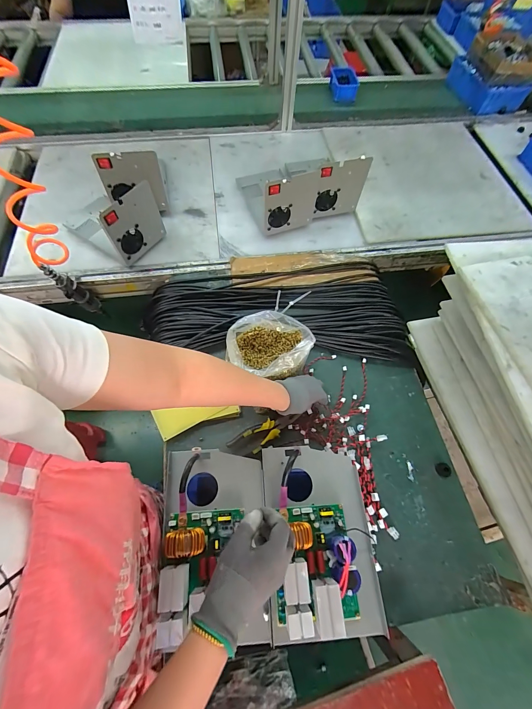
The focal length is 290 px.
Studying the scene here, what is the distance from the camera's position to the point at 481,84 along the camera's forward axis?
45.95 inches

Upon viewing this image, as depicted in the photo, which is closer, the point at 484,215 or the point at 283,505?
the point at 283,505

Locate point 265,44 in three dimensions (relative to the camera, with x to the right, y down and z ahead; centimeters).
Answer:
(-0.4, -175.0, 162.2)

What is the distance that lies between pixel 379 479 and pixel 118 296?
2.720 feet

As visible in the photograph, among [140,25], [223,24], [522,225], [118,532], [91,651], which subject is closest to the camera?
[91,651]

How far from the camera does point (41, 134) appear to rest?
1.027 m

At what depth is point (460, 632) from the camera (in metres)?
1.029

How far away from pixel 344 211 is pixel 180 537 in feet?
3.047

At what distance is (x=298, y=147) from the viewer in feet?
3.591

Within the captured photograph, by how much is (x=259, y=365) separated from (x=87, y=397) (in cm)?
37.8

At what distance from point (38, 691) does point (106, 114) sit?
4.798ft

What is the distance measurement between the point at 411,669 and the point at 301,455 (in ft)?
1.095

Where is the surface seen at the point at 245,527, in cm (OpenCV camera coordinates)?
(-2.6, 21.4, 35.7)

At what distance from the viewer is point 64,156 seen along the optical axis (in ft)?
3.329

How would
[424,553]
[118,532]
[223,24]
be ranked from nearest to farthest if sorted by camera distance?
[118,532]
[424,553]
[223,24]

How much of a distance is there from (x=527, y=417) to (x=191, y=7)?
7.221 feet

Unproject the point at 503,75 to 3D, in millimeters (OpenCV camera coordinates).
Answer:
(897, -1054, 1086)

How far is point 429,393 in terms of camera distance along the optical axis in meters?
1.290

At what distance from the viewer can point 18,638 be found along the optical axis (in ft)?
0.519

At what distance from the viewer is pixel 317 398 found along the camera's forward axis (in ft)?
1.860

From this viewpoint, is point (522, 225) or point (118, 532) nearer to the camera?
point (118, 532)

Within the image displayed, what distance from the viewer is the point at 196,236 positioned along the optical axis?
85.5 centimetres
